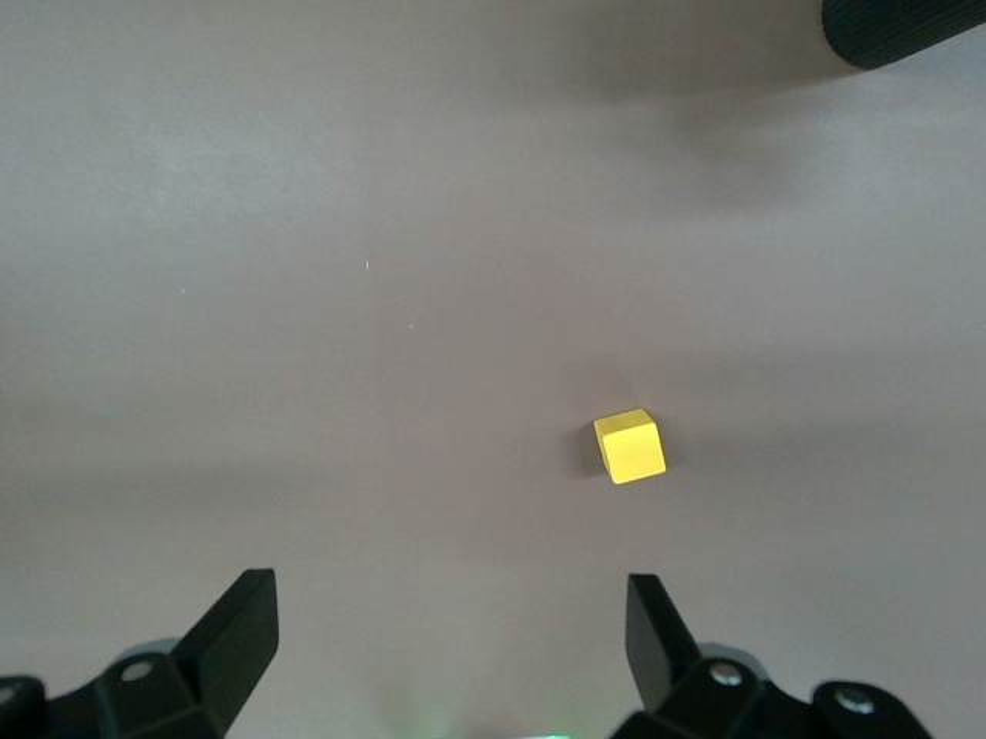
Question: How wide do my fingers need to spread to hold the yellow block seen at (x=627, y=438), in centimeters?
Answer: 5.3

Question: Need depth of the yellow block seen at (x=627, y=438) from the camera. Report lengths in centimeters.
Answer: 52.4

